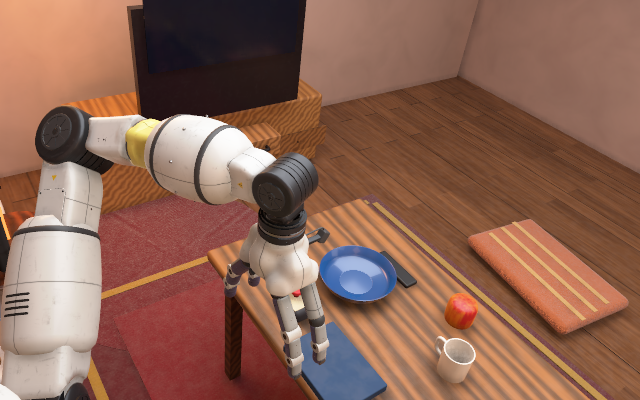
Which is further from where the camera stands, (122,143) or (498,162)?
(498,162)

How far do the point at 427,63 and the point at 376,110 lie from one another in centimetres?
83.5

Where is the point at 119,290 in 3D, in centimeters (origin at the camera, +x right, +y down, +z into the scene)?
(-96.4, 43.5, 253.9)

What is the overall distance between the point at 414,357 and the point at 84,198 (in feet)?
3.42

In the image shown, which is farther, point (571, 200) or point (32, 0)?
point (571, 200)

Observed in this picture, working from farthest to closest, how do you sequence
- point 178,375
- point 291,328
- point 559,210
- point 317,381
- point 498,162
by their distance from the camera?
point 498,162, point 559,210, point 178,375, point 317,381, point 291,328

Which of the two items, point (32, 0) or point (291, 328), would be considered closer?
point (291, 328)

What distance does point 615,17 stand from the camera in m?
3.92

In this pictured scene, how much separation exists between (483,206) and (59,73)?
273.5 cm

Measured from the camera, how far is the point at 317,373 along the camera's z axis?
1460 millimetres

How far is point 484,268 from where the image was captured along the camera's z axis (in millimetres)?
3009

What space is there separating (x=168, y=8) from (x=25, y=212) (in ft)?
3.77

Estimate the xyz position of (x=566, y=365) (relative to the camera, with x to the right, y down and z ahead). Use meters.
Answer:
(1.157, 0.777, 2.478)

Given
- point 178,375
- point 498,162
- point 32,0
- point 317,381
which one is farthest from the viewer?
point 498,162

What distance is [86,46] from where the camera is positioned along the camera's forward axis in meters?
3.04

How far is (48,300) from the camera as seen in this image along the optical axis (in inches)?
35.47

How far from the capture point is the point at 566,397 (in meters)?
1.52

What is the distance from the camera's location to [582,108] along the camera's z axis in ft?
14.15

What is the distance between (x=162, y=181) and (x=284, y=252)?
0.24 m

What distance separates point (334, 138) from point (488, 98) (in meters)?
1.78

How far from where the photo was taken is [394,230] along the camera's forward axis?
2.04m

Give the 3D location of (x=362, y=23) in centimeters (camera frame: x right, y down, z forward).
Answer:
(33.4, -138.7, 414.9)

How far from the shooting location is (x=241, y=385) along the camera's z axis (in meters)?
2.20
